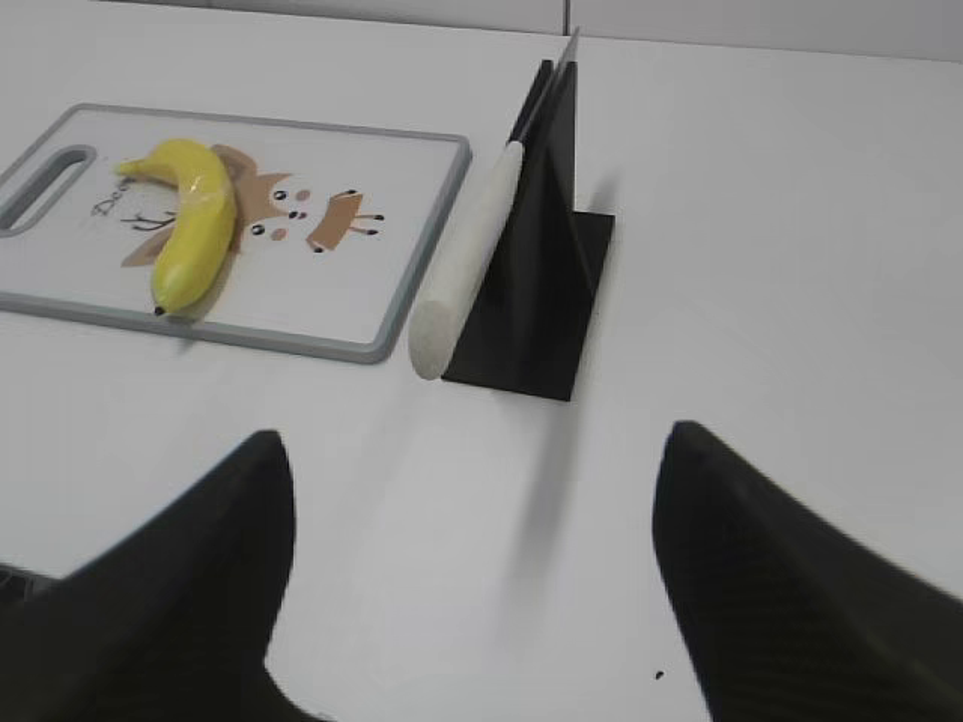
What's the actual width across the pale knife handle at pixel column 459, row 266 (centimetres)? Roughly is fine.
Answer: 2 cm
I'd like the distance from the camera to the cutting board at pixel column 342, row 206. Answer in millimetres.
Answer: 527 mm
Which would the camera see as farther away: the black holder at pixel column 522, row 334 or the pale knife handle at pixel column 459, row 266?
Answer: the black holder
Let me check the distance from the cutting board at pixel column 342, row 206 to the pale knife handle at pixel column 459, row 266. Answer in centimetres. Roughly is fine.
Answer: 27 cm
